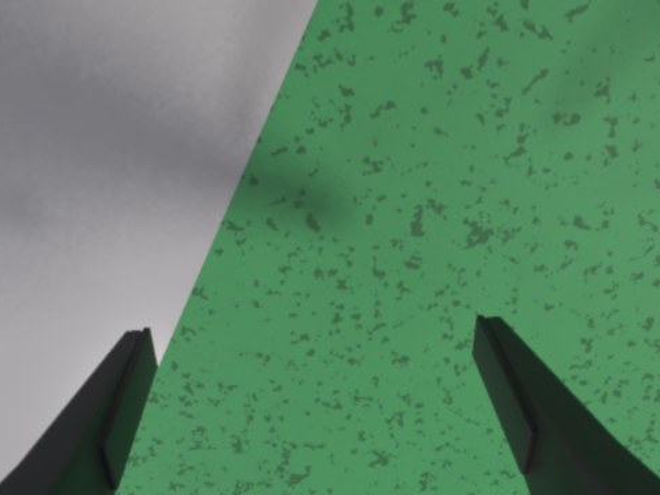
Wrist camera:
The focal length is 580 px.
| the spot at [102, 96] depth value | 4.6 inches |
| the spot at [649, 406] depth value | 6.2 inches |
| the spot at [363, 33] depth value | 4.4 inches |
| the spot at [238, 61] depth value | 4.4 inches |
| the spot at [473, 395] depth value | 6.1 inches |
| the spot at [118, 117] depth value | 4.6 inches |
